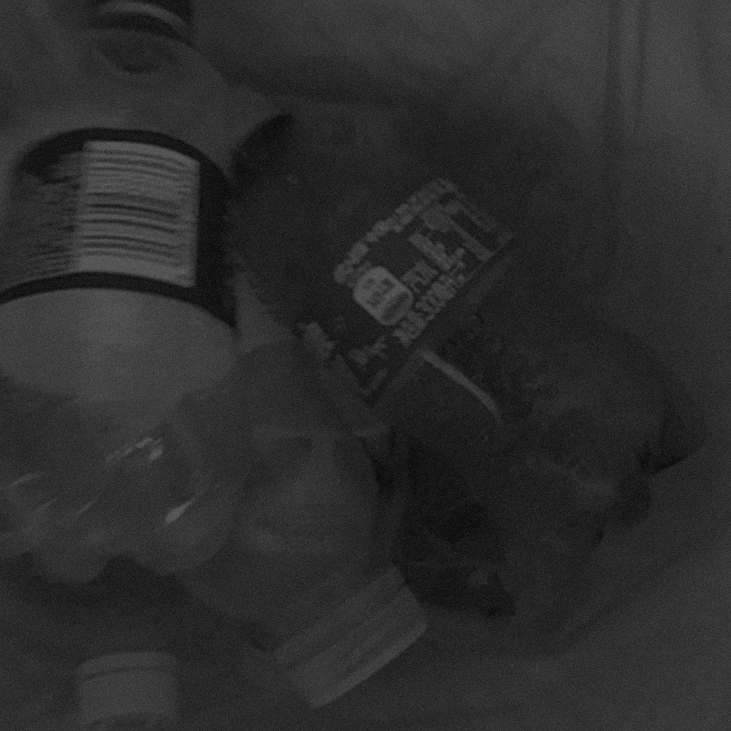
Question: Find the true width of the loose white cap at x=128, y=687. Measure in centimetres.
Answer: 2.1 cm

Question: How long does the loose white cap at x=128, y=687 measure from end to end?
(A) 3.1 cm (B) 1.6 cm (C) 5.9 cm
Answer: (A) 3.1 cm

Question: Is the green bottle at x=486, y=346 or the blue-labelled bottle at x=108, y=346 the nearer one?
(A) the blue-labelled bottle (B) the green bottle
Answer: (A) the blue-labelled bottle

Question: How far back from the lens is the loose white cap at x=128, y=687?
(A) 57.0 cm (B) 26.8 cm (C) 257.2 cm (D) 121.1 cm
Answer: (B) 26.8 cm

